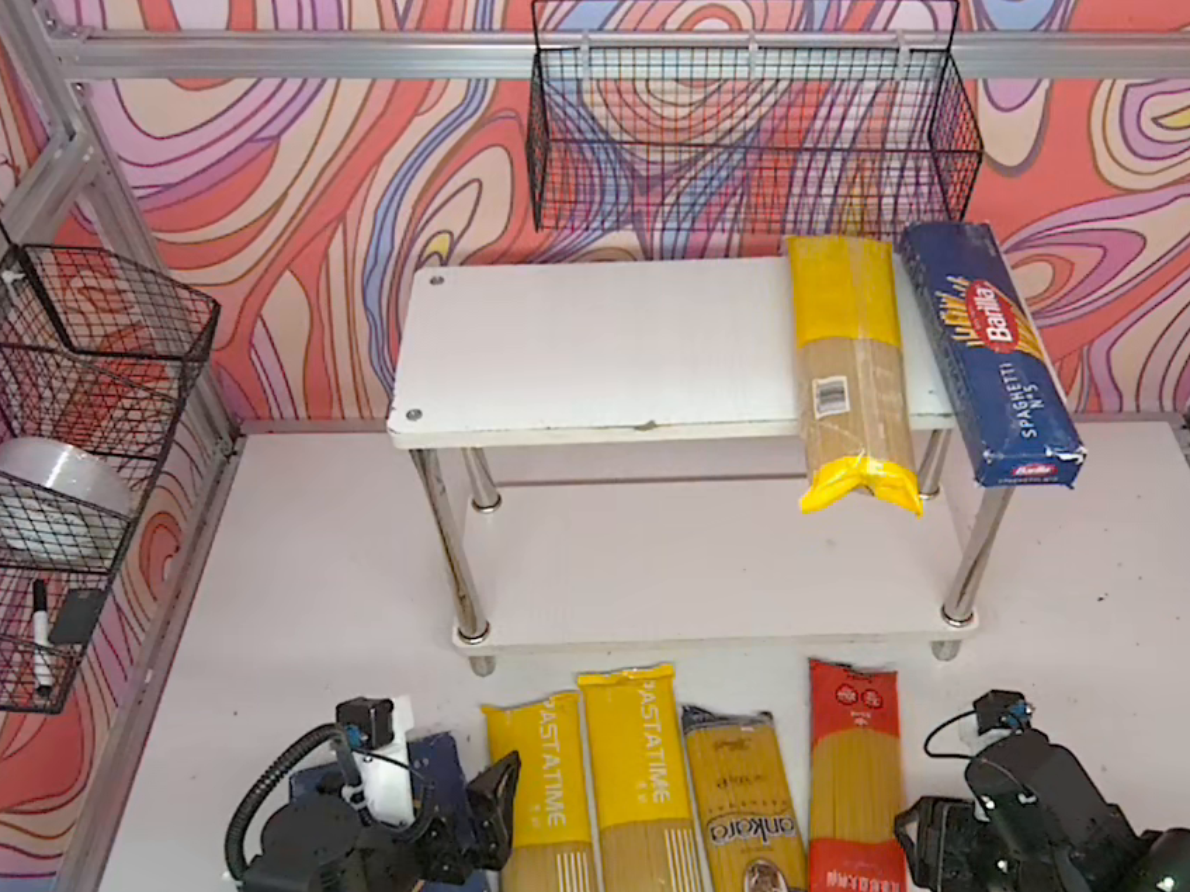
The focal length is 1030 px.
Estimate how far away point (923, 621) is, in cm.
98.9
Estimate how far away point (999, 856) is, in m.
0.70
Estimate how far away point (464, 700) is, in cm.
99.9
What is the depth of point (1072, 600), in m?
1.08
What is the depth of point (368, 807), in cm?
69.1
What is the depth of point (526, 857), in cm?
87.8
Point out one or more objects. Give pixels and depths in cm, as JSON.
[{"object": "blue Barilla spaghetti bag", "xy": [1026, 446], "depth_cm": 68.9}]
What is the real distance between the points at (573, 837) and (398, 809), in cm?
22.8
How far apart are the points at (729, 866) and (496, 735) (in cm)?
24.9
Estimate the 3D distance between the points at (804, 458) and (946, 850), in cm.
29.5
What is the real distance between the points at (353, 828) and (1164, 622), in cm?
83.0
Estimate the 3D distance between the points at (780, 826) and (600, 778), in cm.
16.5
